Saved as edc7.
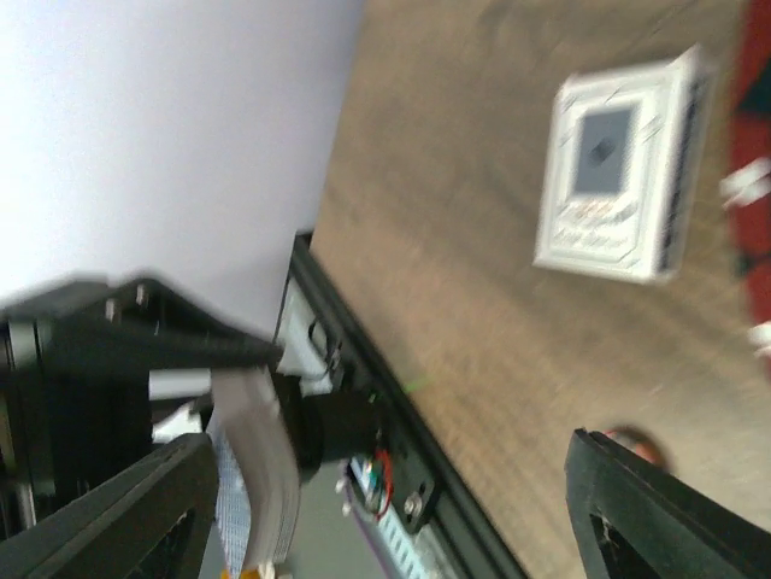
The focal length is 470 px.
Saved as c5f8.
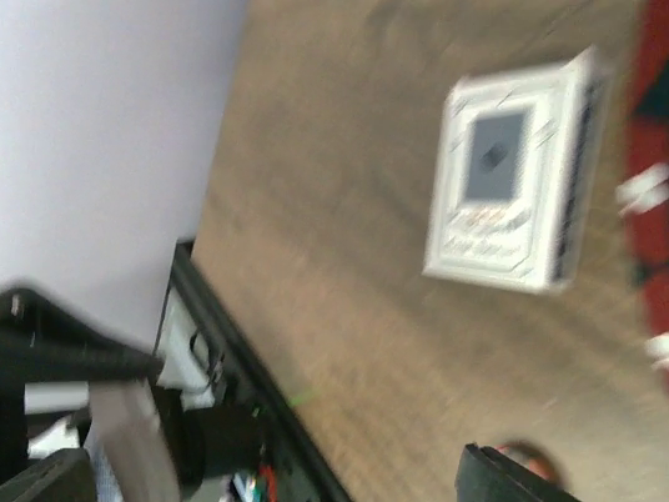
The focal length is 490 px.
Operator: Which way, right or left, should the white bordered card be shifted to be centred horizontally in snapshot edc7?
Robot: left
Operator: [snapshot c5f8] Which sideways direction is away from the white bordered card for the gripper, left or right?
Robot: left
